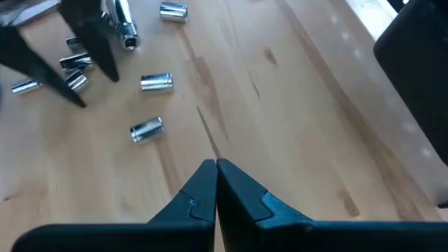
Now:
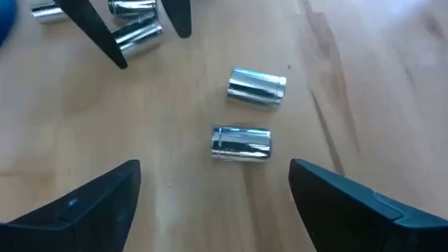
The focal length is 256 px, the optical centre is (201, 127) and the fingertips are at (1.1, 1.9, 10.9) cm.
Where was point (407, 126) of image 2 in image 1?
[257, 124]
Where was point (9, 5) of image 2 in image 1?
out of view
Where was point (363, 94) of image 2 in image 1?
[229, 106]
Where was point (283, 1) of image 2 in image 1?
[177, 51]
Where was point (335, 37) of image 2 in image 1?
[210, 72]
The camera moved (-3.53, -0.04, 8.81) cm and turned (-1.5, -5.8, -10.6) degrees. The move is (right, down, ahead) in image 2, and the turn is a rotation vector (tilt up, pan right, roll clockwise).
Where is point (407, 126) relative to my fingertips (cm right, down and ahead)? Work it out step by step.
Same point in image 1: (257, 124)
Lens distortion: small
Corrected for the turn = (257, 124) rotated by (1.5, 5.8, 10.6) degrees = (285, 130)
Parallax in x = 285 - 407 = -122 px
Pixels from centre = 285 - 201 = 84 px
Depth = (focal length * move right - pixels from centre * move ahead) / parallax = (256 * (-3.53) - 84 * 8.81) / (-122) = (-903.68 - 740.04) / (-122) = -1643.72 / (-122) = 13.5 cm
Right of the camera = (x - centre x) * depth / focal length = (407 - 201) * 13.5 / 256 = 10.9 cm
Down from the camera = (y - centre y) * depth / focal length = (126 - 127) * 13.5 / 256 = -0.1 cm
From the fingertips = (right, down, depth) - fingertips = (10.9, -0.1, 13.5) - (1.1, 1.9, 10.9) = (9.8, -2.0, 2.6) cm
Between the fingers? no
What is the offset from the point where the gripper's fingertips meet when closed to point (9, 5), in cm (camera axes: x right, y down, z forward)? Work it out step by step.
Same point in image 1: out of view, so can't triangulate
Estimated depth ~ 14.7 cm
Right of the camera = (x - centre x) * depth / focal length = (9 - 201) * 14.7 / 256 = -11.0 cm
Down from the camera = (y - centre y) * depth / focal length = (5 - 127) * 14.7 / 256 = -7.0 cm
From the fingertips = (right, down, depth) - fingertips = (-11.0, -7.0, 14.7) - (1.1, 1.9, 10.9) = (-12.1, -8.9, 3.8) cm
Between the fingers? no
